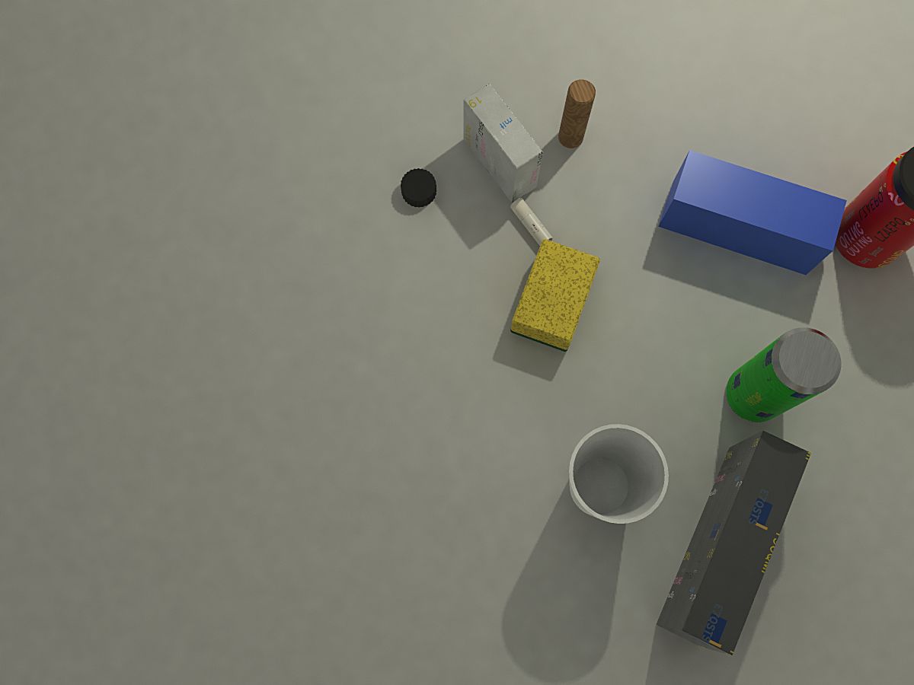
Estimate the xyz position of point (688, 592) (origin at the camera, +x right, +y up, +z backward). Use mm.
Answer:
(183, -197, -708)

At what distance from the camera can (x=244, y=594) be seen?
77.7cm

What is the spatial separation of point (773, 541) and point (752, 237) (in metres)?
0.278

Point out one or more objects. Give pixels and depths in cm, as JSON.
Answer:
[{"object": "cup", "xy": [618, 474], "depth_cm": 79.7}, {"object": "can", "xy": [784, 375], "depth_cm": 68.7}]

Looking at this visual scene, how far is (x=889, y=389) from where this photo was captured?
81.9 centimetres

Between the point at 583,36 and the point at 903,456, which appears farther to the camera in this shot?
the point at 583,36

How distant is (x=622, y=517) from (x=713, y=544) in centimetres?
7.2

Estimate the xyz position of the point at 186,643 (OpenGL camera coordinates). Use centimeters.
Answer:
(-23.0, -25.7, -76.7)

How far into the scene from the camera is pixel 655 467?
2.369ft

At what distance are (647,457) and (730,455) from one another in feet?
0.335

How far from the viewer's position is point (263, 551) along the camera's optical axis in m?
0.786

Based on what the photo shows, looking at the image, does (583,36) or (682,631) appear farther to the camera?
(583,36)

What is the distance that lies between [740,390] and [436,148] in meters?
0.368

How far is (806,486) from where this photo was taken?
2.616ft

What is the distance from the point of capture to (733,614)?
67.9 centimetres

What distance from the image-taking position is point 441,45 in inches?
35.97

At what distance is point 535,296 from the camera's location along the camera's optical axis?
2.650 feet

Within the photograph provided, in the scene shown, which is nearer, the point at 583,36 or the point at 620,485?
the point at 620,485
